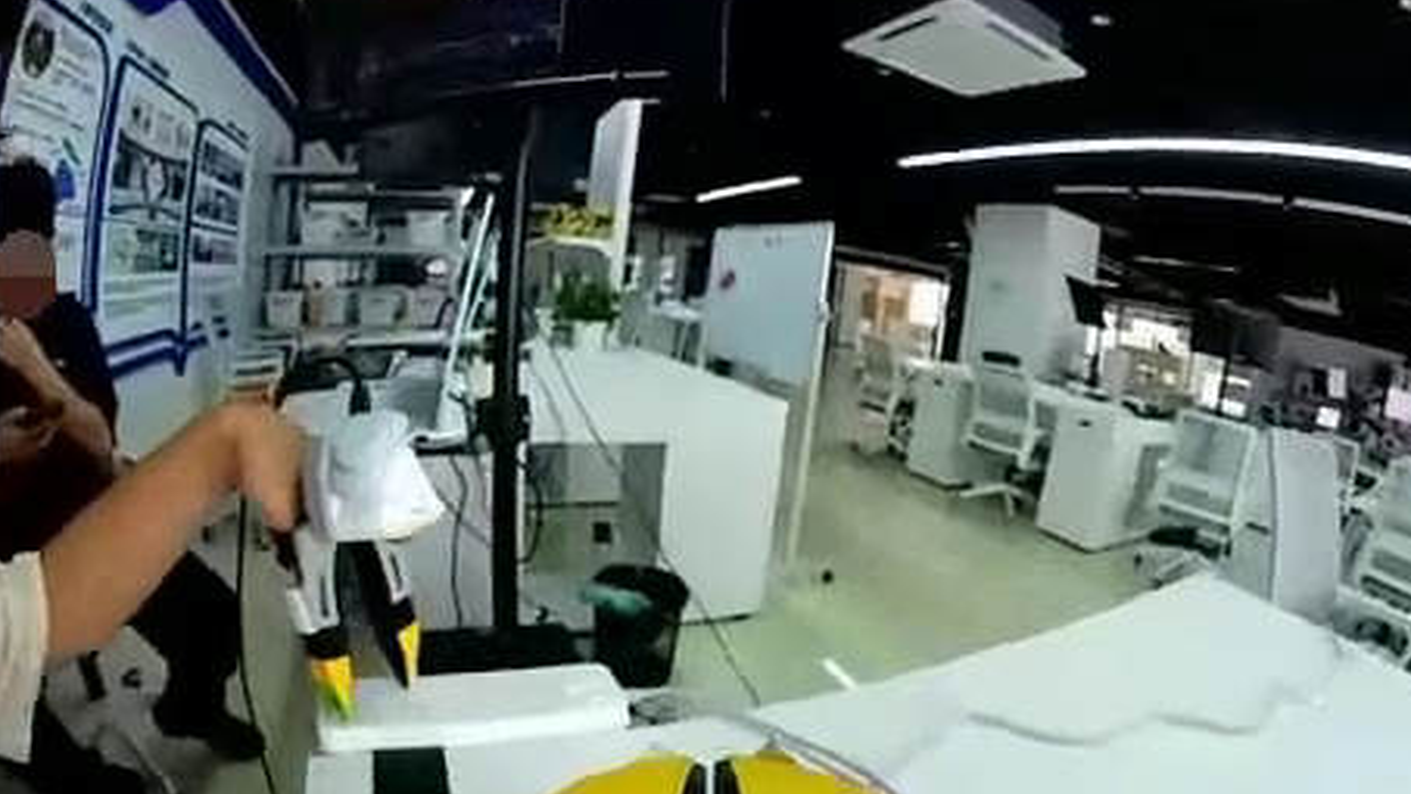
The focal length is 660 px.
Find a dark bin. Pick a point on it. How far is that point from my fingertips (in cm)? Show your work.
Where the fingertips would meet: pixel (763, 728), depth ≈ 12.8 cm
Dark bin: pixel (630, 630), depth ≈ 166.8 cm
Forward = object depth − fingertip depth = 166.8 − 12.8 = 154.0 cm
Right of the fingertips ≈ -21.4 cm
Down from the fingertips ≈ 38.8 cm
Total distance = √(forward² + right² + down²) = √(154.0² + (-21.4)² + 38.8²) = 160.2 cm
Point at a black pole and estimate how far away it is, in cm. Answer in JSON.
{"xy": [506, 403], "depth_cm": 82.9}
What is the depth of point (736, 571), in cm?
213.8
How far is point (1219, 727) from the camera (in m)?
0.44
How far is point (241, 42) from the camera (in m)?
2.31
